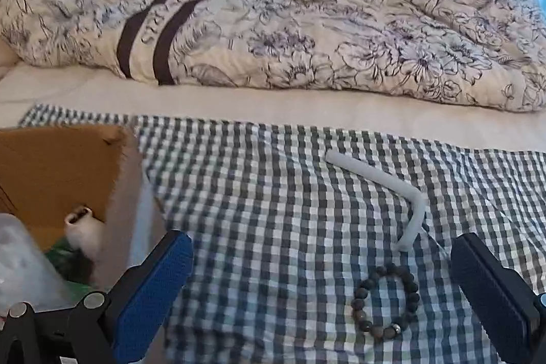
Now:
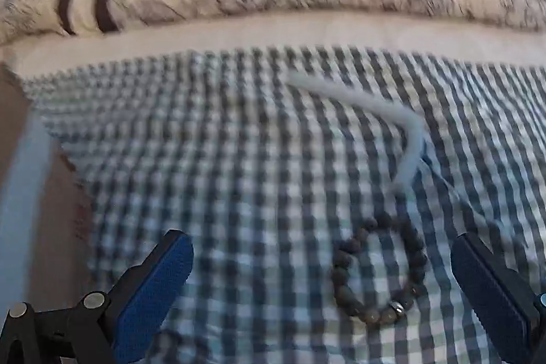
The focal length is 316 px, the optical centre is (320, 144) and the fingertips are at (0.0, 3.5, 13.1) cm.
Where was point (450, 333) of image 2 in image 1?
[432, 349]
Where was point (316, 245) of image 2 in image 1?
[342, 282]
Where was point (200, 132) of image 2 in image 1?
[256, 192]
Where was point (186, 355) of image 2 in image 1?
[248, 351]
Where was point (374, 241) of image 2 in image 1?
[383, 282]
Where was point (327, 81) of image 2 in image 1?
[356, 160]
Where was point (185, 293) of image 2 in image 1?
[247, 308]
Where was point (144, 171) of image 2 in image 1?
[213, 217]
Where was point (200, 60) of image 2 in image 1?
[255, 131]
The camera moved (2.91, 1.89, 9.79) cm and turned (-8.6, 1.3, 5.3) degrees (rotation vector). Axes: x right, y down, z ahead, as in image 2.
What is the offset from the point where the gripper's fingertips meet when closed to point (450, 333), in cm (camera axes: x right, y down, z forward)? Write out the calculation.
Same point in image 1: (432, 349)
Lens distortion: too large to triangulate
Depth: about 17.7 cm
Right of the camera: about 9.0 cm
Down from the camera: about 13.0 cm
Offset = (right, down, depth) - fingertips = (9.0, 13.0, 17.7) - (0.0, 3.5, 13.1) = (9.0, 9.5, 4.6) cm
Between the fingers? no
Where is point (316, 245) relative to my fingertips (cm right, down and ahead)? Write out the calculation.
Same point in image 1: (342, 282)
Lens distortion: too large to triangulate
Depth: about 21.5 cm
Right of the camera: about -0.3 cm
Down from the camera: about 7.1 cm
Offset = (right, down, depth) - fingertips = (-0.3, 7.1, 21.5) - (0.0, 3.5, 13.1) = (-0.3, 3.6, 8.4) cm
Between the fingers? no
